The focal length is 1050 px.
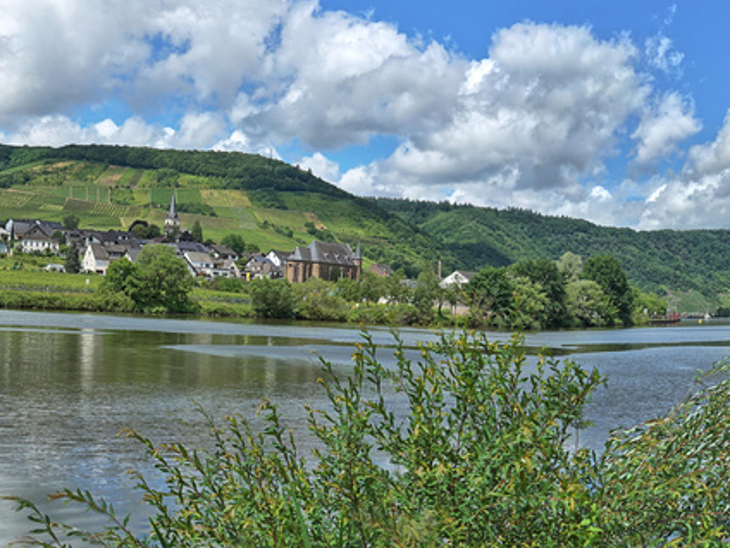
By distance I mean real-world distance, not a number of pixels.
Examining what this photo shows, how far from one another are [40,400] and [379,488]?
23.3m

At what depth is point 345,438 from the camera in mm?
5037

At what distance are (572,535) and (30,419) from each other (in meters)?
20.2

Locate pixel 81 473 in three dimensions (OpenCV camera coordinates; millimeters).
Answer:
(-4117, 2993, 16551)

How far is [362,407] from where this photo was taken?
18.1 feet

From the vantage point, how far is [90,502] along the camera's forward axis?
559 cm

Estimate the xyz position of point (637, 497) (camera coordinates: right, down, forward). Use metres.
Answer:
(1.29, 1.03, 4.74)

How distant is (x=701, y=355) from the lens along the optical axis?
55.0m

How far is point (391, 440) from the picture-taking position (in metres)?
5.11

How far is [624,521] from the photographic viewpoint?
182 inches

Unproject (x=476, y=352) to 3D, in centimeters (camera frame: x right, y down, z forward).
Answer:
(59, 39, 520)

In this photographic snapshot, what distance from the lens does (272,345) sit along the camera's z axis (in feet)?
188

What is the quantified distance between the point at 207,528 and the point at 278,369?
3491 cm

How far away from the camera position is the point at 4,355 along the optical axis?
41281mm

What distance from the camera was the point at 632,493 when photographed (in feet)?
15.3
